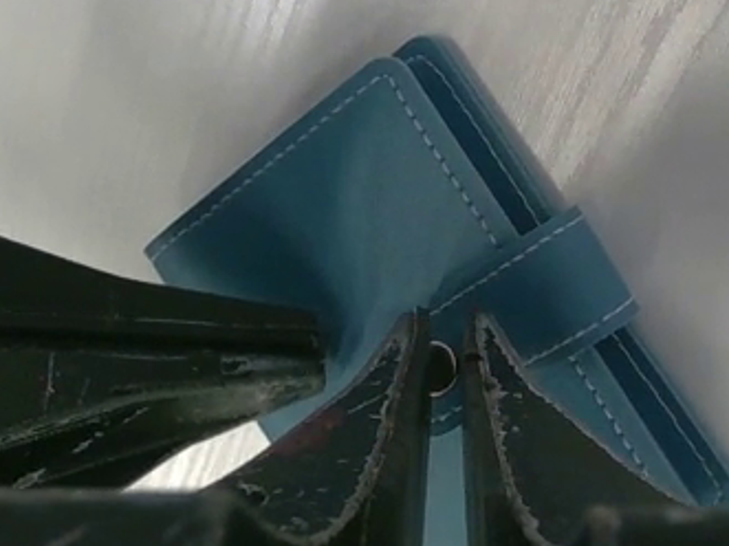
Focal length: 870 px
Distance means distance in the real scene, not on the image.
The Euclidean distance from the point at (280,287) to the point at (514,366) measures 0.07 m.
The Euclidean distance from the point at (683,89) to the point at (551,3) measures 0.03 m.
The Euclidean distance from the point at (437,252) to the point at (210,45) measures 0.07 m.
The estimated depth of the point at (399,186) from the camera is 0.15 m.
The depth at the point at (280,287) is 0.17 m.
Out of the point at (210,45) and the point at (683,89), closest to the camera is the point at (683,89).
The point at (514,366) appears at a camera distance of 0.12 m.
